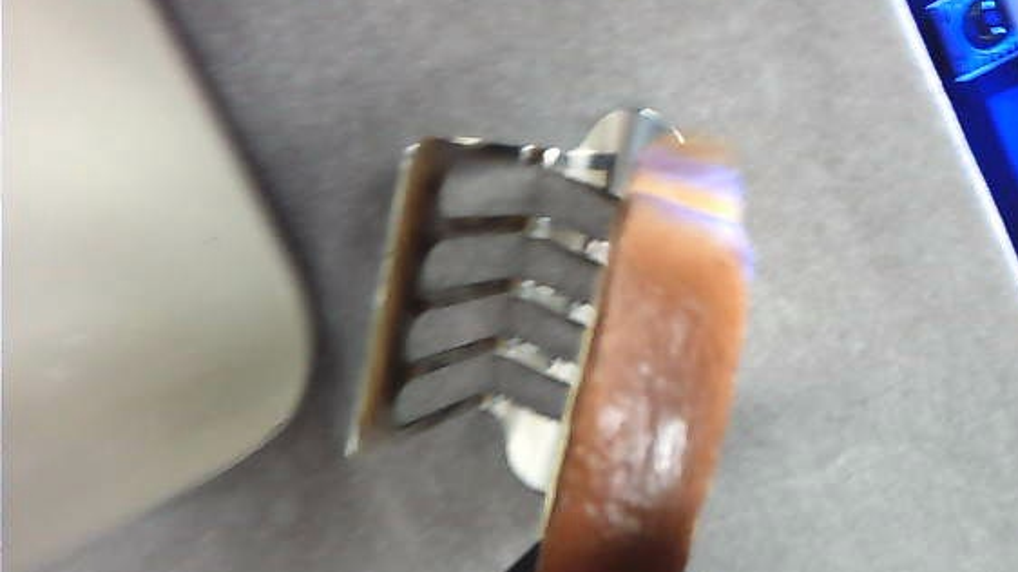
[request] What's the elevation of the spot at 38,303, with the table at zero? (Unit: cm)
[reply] 10.2
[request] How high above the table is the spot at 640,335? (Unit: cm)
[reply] 15.0
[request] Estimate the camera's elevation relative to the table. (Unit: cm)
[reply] 23.2
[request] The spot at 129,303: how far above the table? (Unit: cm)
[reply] 8.0
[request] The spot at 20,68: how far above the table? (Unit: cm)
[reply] 7.7
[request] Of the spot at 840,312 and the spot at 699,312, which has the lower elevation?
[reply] spot at 840,312
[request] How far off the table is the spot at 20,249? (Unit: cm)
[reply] 10.0
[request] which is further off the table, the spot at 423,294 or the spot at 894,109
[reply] spot at 423,294
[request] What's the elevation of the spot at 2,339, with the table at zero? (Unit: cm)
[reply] 11.3
